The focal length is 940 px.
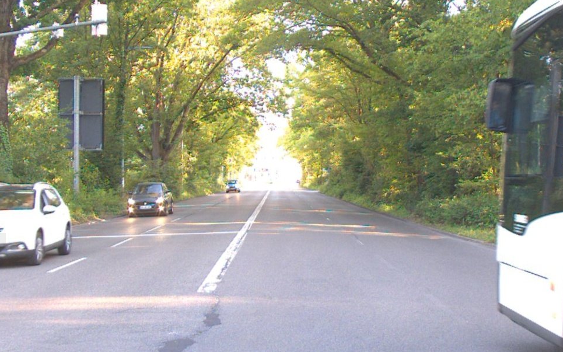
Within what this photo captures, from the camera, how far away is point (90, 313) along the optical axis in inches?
436

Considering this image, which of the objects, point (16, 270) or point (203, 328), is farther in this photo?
point (16, 270)

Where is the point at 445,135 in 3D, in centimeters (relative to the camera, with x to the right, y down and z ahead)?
(576, -137, 3302)

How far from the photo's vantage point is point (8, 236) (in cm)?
1818

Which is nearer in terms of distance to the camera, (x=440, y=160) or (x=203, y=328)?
(x=203, y=328)

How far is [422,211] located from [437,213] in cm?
345

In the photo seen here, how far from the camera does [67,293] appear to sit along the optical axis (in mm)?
13053

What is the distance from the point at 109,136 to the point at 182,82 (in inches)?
851

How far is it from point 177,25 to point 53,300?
5088 centimetres

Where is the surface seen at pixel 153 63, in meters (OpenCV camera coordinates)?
(-8.83, -7.42, 65.04)

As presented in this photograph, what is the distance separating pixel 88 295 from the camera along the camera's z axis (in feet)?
41.4

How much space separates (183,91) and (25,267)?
48713 millimetres

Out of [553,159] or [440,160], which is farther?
[440,160]

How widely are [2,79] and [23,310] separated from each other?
71.3 ft

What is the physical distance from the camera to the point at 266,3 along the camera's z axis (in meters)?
44.4

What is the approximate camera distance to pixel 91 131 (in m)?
41.8

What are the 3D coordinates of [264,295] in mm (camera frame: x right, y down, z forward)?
(-218, 1478, 12261)

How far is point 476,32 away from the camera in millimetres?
28560

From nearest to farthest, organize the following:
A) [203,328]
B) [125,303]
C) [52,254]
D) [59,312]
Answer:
[203,328], [59,312], [125,303], [52,254]

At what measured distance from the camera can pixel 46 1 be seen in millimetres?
35095

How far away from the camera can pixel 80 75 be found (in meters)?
47.6

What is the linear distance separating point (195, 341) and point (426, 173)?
3112 centimetres

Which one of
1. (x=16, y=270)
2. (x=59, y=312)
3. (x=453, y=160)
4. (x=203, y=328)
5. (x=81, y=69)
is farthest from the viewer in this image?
(x=81, y=69)
